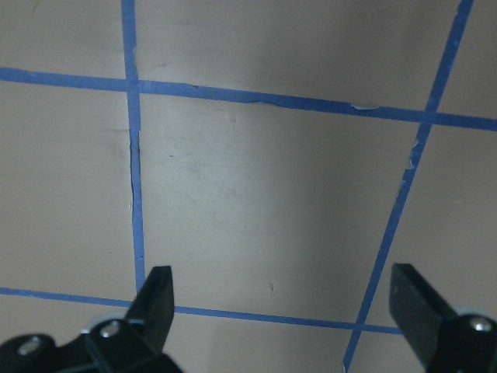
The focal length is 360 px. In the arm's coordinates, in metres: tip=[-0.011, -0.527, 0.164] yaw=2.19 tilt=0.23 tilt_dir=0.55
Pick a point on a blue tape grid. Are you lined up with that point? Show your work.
Blue tape grid: pixel (460, 22)
Going straight down, the gripper lands at: (275, 147)
Error right in the picture ≈ 0.134 m
Error up in the picture ≈ 0.095 m
Picture right, in the arm's axes = (cos(yaw), sin(yaw)) = (cos(2.19), sin(2.19)) = (-0.580, 0.814)
Picture up, in the arm's axes = (-sin(yaw), cos(yaw)) = (-0.814, -0.580)
Move = error right × picture right + error up × picture up = 0.134 × (-0.580, 0.814) + 0.095 × (-0.814, -0.580) = (-0.155, 0.054) m
New position = tip + move = (-0.011, -0.527) + (-0.155, 0.054) = (-0.166, -0.473) m
Distance to move = √((-0.155)² + 0.054²) = 0.164 m
Lined up (within 0.02 m)? 0.164 ≥ 0.02, so no
